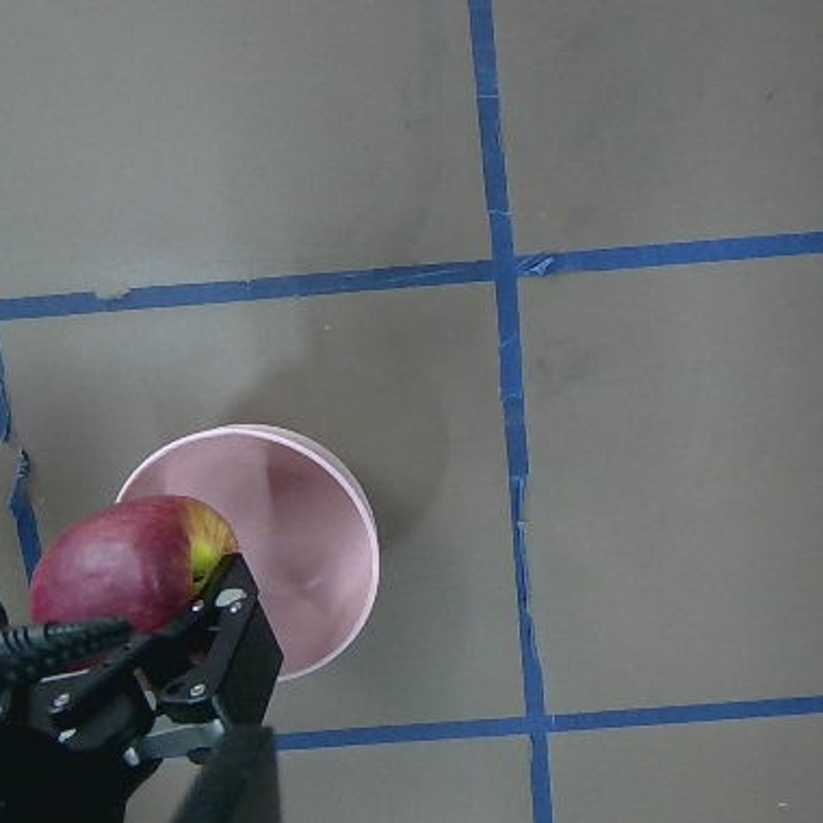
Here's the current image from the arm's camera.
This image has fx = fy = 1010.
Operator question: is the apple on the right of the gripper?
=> no
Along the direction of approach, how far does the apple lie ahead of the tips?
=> 183mm
